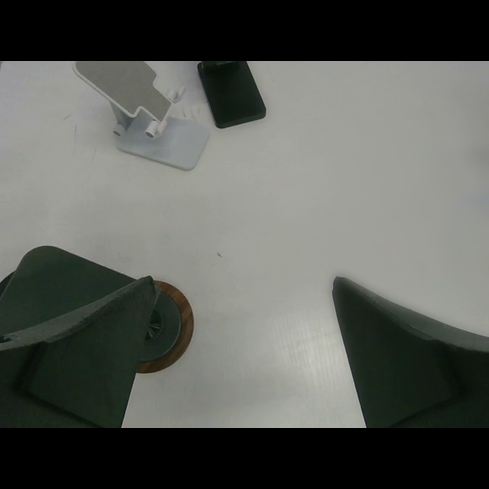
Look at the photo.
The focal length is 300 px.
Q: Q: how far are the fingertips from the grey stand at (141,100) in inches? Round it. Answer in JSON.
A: {"answer_in": 10}
